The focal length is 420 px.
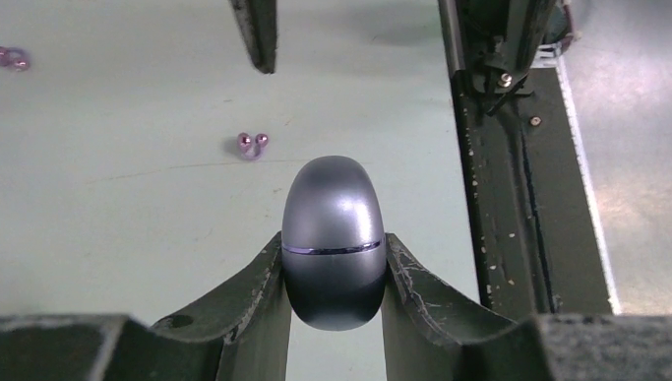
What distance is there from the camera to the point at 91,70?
41.8 centimetres

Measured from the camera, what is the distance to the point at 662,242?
1.364ft

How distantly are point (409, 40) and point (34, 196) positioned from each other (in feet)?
1.30

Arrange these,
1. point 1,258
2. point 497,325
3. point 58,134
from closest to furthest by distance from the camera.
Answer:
point 497,325 < point 1,258 < point 58,134

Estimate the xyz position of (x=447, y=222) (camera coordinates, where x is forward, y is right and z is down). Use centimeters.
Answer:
(40.4, 10.7, 3.0)

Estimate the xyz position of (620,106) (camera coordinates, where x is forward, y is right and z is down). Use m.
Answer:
(0.463, 0.318, -0.094)

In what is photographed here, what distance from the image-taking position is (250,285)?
98 millimetres

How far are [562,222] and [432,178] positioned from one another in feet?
0.44

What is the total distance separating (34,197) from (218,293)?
0.37 m

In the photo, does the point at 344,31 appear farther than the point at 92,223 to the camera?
Yes

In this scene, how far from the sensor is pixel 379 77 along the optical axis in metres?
0.45

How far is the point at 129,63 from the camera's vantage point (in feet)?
1.39

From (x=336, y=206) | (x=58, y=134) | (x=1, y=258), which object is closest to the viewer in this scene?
(x=336, y=206)

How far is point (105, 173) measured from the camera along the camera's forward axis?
1.270 feet

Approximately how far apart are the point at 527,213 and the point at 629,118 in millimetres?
177

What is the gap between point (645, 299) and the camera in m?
0.40

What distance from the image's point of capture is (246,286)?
0.318 feet

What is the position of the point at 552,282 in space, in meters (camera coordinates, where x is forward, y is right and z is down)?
(0.391, 0.203, 0.086)

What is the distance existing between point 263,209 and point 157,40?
8.30 inches

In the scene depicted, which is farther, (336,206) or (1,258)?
(1,258)

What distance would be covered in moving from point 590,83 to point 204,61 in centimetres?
42.4

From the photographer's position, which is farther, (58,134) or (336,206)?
(58,134)

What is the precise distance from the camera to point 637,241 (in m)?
0.41
